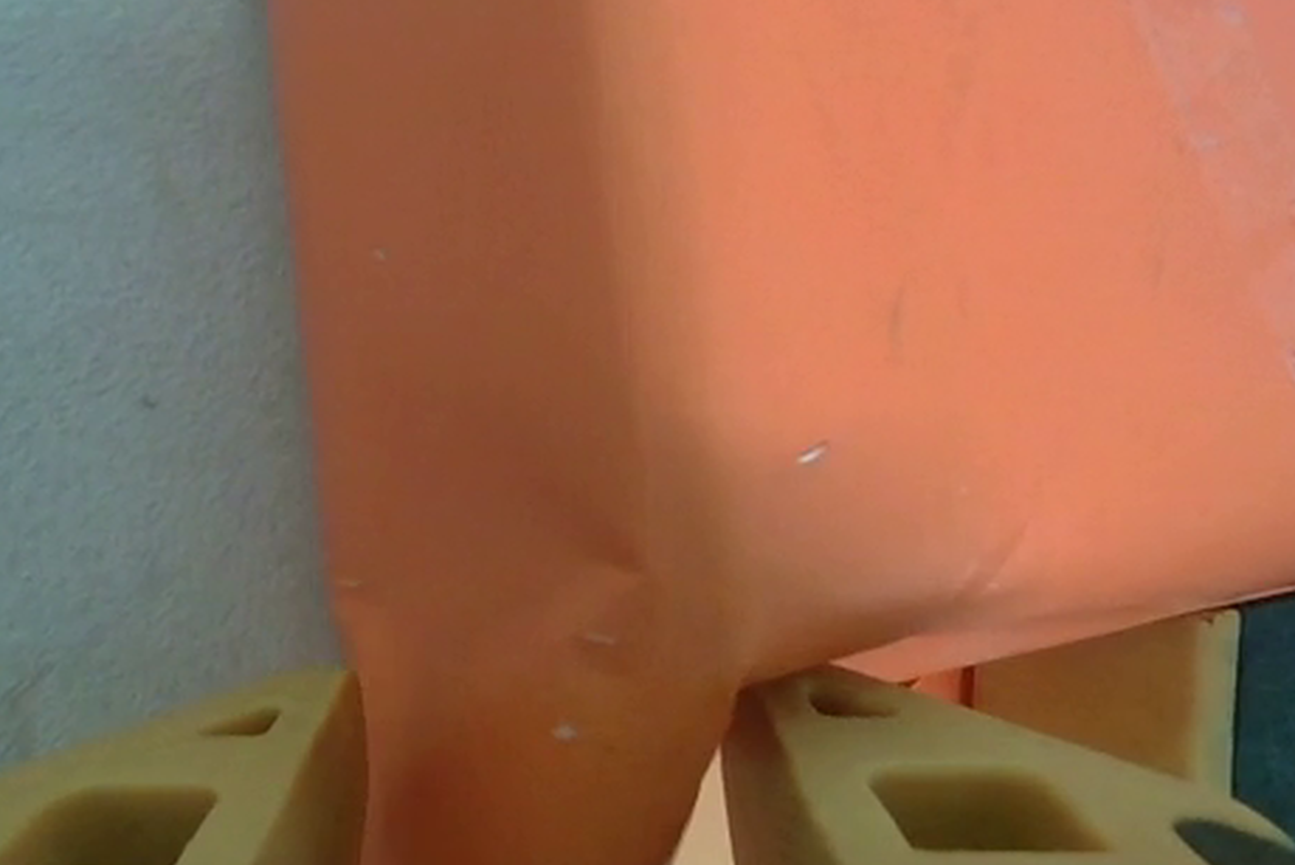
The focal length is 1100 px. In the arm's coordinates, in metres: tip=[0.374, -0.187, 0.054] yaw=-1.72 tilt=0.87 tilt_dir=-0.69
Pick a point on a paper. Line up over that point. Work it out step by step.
Paper: pixel (764, 142)
Going straight down, the gripper lands at: (535, 703)
Offset right in the image: about -0.002 m
Offset up in the image: about 0.039 m
Image right, in the arm's axes = (cos(yaw), sin(yaw)) = (cos(-1.72), sin(-1.72)) = (-0.149, -0.989)
Image up, in the arm's axes = (-sin(yaw), cos(yaw)) = (0.989, -0.149)
Move = offset right * image right + offset up * image up = -0.002 * (-0.149, -0.989) + 0.039 * (0.989, -0.149) = (0.039, -0.004) m
Goal = tip + move = (0.374, -0.187) + (0.039, -0.004) = (0.413, -0.191) m
Length of the move = sqrt(0.039^2 + (-0.004)^2) = 0.039 m
Lined up already (within 0.02 m)? 0.039 >= 0.02, so no
